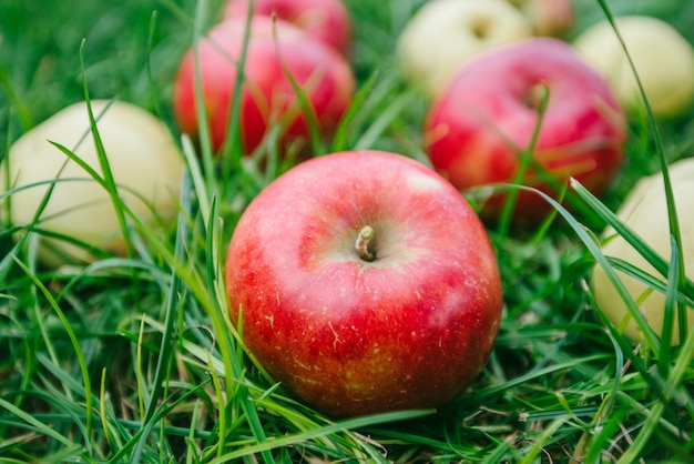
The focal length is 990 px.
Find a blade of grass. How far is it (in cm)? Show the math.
Pixel: (72, 342)
Edge pixels: (17, 260), (90, 449)
Size in pixels = sqrt((90 - 17)^2 + (449 - 260)^2) = 203 px
Actual size: about 5.6 cm
Distance from the camera = focal length * actual size / size in pixels = 990 * 5.6 / 203 = 27.3 cm
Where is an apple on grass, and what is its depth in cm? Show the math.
Pixel: (364, 284)
Edge pixels: (246, 209), (486, 360)
Size in pixels = sqrt((486 - 246)^2 + (360 - 209)^2) = 284 px
Actual size: about 7.9 cm
Distance from the camera = focal length * actual size / size in pixels = 990 * 7.9 / 284 = 27.5 cm
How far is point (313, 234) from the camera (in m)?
0.28
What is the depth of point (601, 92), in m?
0.38
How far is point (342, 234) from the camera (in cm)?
28.5
